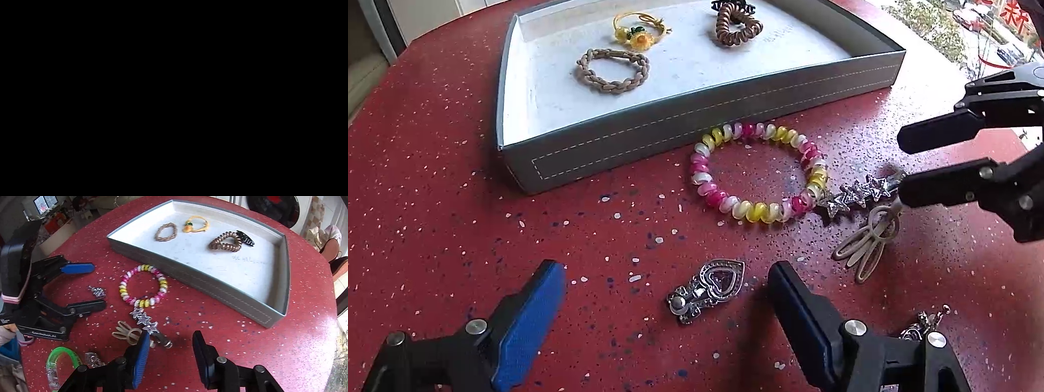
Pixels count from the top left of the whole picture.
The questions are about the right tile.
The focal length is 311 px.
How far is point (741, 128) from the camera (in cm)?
16.6
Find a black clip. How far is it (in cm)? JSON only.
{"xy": [738, 1], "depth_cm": 24.9}
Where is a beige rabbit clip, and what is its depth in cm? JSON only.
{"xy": [865, 242], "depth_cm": 12.6}
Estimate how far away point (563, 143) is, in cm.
13.6
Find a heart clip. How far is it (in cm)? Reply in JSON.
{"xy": [707, 289], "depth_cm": 11.5}
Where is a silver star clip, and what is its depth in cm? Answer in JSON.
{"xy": [854, 196], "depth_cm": 14.0}
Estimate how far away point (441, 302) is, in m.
0.118
